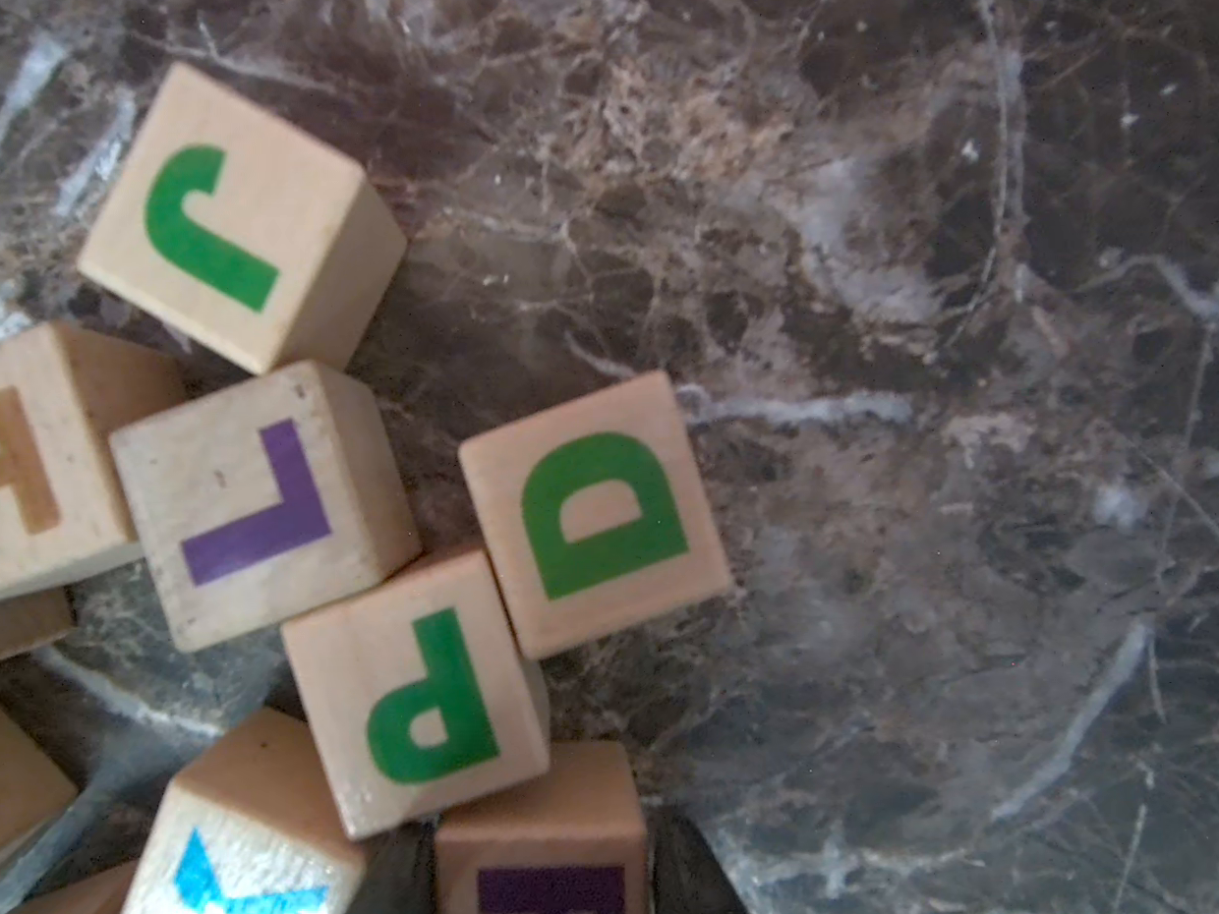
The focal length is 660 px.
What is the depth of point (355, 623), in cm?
8.9
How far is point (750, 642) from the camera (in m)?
0.119
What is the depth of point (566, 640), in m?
0.089
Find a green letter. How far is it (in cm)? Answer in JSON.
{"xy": [443, 692], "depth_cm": 8.9}
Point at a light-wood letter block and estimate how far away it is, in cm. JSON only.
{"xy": [247, 237], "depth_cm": 8.8}
